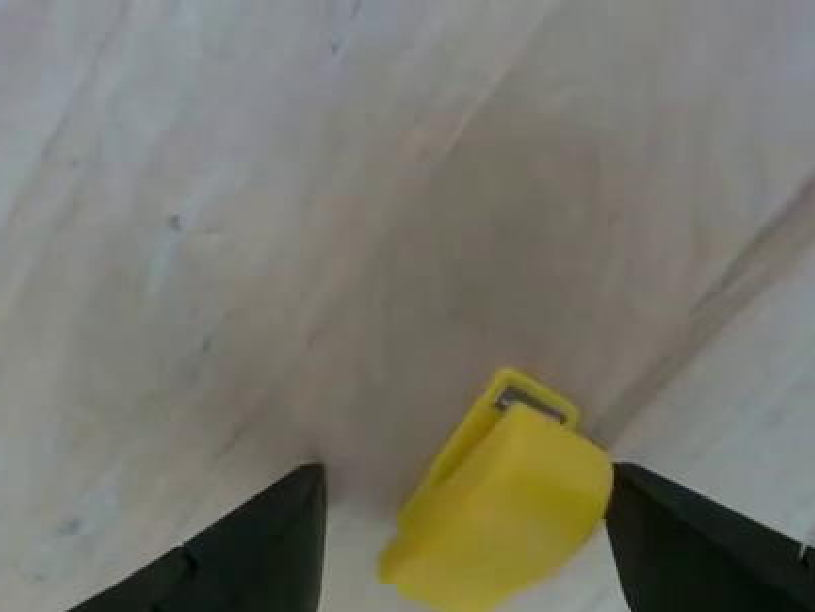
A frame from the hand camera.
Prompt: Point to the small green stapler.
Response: The camera can't see the small green stapler from here.

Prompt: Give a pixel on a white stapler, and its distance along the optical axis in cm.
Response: I can't answer that: there isn't a white stapler in the photo.

Prompt: Find the yellow stapler. Give the pixel, then the depth in cm.
Response: column 495, row 497, 10 centimeters

